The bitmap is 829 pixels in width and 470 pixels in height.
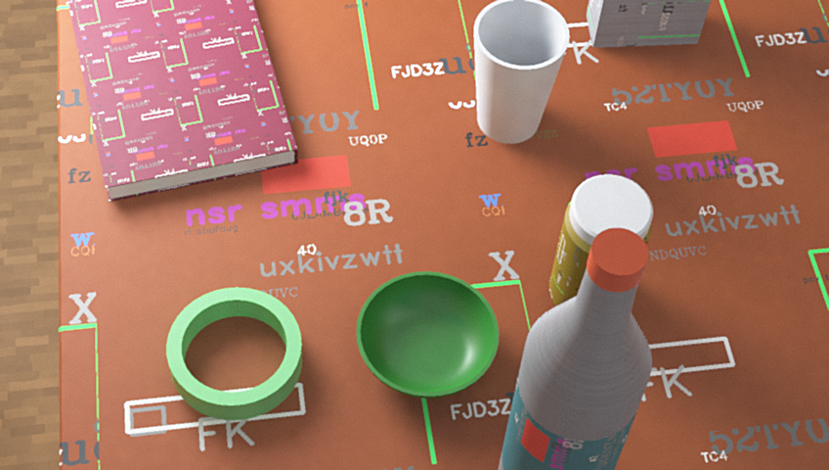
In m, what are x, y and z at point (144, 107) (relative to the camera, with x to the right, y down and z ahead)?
(-0.219, -0.103, 1.133)

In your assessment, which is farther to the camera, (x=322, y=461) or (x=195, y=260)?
(x=195, y=260)

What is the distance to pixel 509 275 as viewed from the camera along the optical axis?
1.08m

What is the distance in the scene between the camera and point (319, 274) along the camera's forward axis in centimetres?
107.5

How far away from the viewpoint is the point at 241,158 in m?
1.11

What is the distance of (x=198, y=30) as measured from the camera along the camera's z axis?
1180 mm

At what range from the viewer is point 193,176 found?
3.644 ft

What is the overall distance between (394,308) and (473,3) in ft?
1.07

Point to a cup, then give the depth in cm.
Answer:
[511,86], 107.9 cm

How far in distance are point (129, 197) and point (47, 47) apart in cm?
139.8

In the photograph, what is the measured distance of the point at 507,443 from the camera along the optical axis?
919 mm

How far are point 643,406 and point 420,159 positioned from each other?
27.3 centimetres

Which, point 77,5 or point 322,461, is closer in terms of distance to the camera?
point 322,461

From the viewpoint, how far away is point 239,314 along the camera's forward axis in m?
1.05

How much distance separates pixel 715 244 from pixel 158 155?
44.5 cm

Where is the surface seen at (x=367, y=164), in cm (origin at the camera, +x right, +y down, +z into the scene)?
(-3.8, -5.7, 113.4)

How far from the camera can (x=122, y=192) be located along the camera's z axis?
3.615ft
